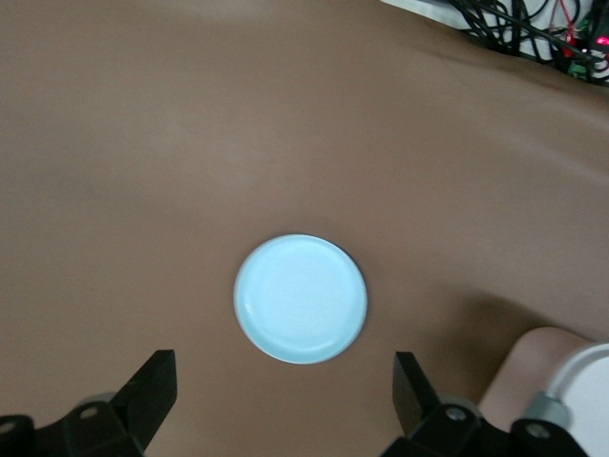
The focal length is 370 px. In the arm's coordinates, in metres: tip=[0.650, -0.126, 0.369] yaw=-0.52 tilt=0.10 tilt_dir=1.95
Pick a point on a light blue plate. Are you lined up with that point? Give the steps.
Light blue plate: pixel (301, 300)
Where the gripper would land: (320, 269)
Offset right in the picture ~ -0.028 m
Offset up in the picture ~ -0.045 m
Picture right, in the arm's axes = (cos(yaw), sin(yaw)) = (cos(-0.52), sin(-0.52)) = (0.868, -0.497)
Picture up, in the arm's axes = (-sin(yaw), cos(yaw)) = (0.497, 0.868)
Move = offset right * picture right + offset up * picture up = -0.028 * (0.868, -0.497) + (-0.045) * (0.497, 0.868) = (-0.047, -0.025) m
Goal = tip + move = (0.650, -0.126) + (-0.047, -0.025) = (0.603, -0.151) m
Length of the move = sqrt((-0.047)**2 + (-0.025)**2) = 0.053 m
Lined up (within 0.02 m)? 0.053 >= 0.02, so no
